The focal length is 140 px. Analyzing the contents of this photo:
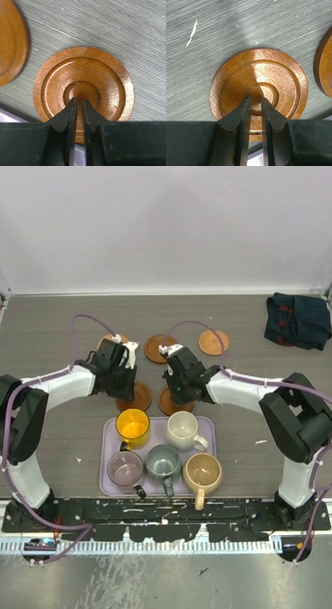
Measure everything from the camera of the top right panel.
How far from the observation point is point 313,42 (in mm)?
144

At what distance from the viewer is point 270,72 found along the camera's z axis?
0.449 feet

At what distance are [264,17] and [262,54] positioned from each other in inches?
1.43

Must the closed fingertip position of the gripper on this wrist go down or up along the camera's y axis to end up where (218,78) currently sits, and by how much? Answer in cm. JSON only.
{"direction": "up", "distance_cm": 2.2}

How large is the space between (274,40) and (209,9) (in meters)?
0.07

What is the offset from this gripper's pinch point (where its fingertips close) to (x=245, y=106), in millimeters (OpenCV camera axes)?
(-10, 2, -39)

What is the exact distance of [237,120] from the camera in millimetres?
82

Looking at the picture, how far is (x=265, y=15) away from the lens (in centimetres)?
12.9

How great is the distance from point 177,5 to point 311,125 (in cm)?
13.6

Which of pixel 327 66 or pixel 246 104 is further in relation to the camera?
pixel 327 66

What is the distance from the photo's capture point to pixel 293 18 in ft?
0.44

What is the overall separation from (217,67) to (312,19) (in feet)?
0.36

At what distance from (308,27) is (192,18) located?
11.3 cm

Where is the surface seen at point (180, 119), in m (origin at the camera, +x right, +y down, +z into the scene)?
(-0.074, 0.040, 0.151)

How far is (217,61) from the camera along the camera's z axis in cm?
13.6

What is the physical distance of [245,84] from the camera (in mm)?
138

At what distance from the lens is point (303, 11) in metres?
0.13

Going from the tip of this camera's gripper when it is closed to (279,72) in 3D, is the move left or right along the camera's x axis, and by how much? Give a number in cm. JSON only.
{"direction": "right", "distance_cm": 2.4}

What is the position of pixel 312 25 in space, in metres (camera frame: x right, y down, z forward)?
(0.066, -0.061, 0.138)

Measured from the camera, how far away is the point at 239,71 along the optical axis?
0.13m

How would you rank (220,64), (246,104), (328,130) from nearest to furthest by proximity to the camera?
1. (328,130)
2. (246,104)
3. (220,64)

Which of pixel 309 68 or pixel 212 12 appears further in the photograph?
pixel 309 68

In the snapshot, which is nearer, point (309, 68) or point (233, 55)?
point (233, 55)

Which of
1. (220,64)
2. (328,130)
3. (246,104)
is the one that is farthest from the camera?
(220,64)

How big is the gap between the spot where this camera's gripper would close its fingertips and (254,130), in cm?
3.7

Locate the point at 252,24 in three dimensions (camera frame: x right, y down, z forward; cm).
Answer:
(0.3, -5.6, 13.0)
